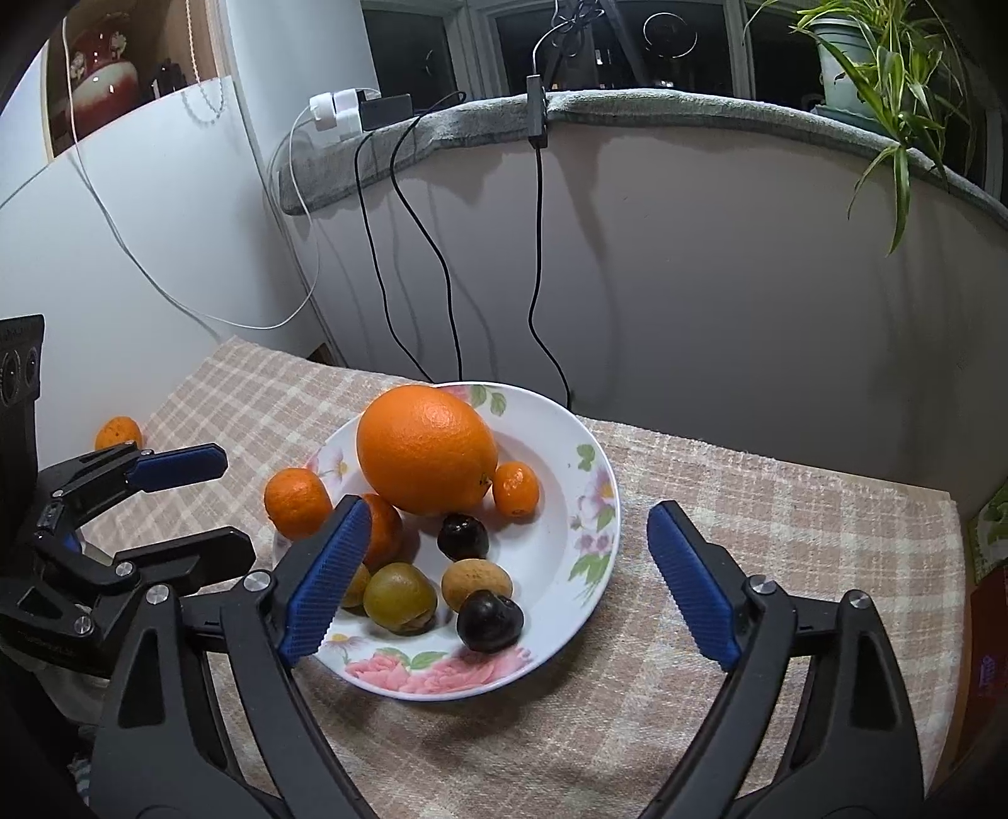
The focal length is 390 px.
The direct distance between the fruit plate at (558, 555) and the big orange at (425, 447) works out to 7.6 cm.
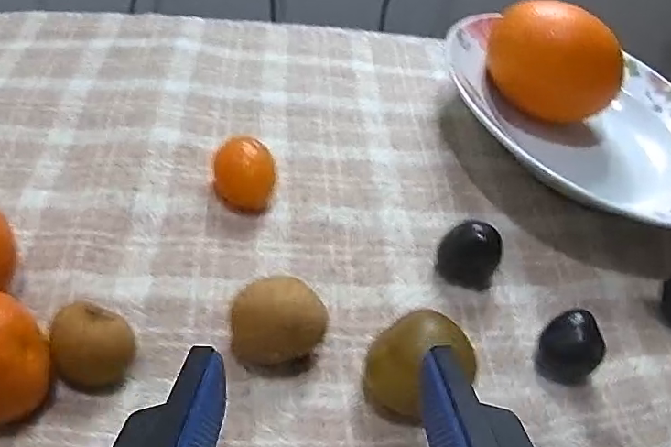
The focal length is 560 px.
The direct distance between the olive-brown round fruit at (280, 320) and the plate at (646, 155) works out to 24.6 cm.
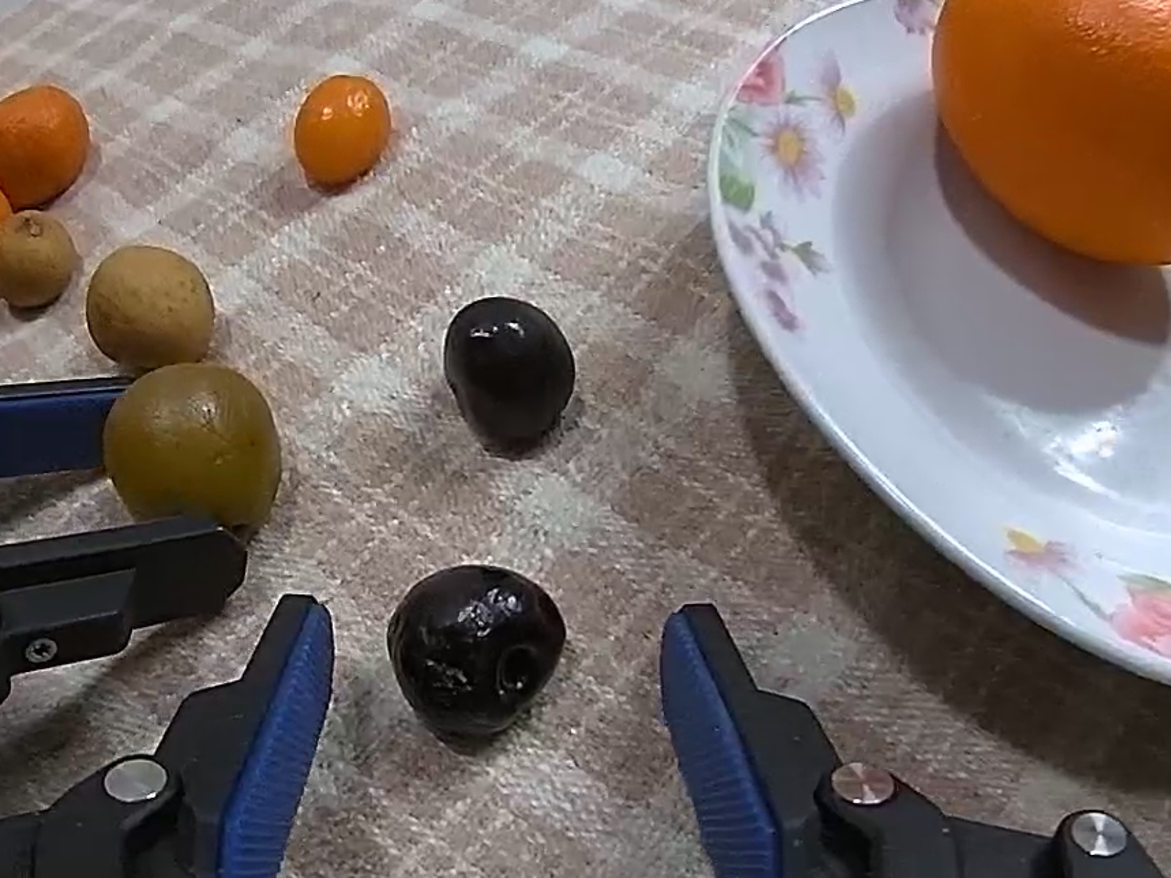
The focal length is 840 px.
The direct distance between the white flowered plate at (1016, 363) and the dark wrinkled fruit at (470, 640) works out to 11.3 cm.
